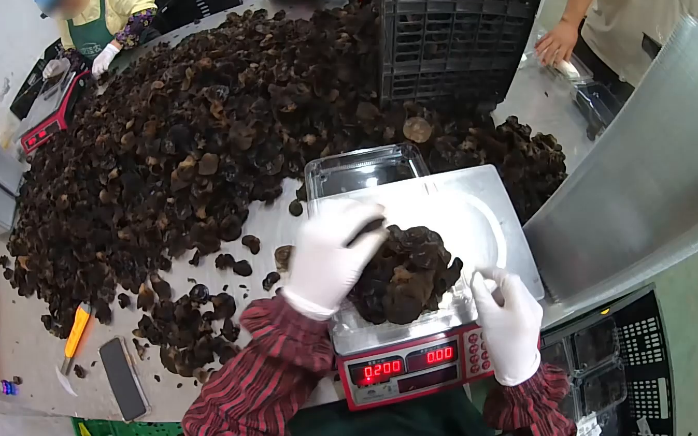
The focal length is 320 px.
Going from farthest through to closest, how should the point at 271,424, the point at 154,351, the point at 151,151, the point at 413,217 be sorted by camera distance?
1. the point at 151,151
2. the point at 154,351
3. the point at 413,217
4. the point at 271,424

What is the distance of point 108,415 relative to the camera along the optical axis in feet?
1.357

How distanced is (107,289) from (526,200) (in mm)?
861

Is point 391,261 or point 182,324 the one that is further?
point 182,324

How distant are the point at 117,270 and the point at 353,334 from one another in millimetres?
514

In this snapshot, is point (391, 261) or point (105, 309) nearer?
point (391, 261)

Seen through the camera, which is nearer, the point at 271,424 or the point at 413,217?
the point at 271,424

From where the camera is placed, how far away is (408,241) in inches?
14.52

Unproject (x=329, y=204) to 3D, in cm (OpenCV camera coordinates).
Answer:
(-1.9, -1.3, 32.3)

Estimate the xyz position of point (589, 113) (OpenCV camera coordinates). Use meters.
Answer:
(0.627, -0.276, 0.622)

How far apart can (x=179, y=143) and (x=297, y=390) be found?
505mm

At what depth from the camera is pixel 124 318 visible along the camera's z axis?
518 mm

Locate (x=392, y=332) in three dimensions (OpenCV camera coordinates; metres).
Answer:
(0.054, 0.141, 0.373)

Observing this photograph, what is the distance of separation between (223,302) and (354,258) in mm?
315

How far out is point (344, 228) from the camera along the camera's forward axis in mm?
290

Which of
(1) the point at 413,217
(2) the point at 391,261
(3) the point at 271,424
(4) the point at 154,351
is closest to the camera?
(3) the point at 271,424

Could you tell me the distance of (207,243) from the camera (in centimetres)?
54.2

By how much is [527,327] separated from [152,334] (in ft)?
1.938

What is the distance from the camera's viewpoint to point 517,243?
1.344 feet

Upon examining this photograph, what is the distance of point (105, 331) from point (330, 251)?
0.560m

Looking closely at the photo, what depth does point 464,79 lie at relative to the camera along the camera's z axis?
54.6 cm

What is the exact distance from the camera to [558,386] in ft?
0.835

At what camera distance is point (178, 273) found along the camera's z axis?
0.544m
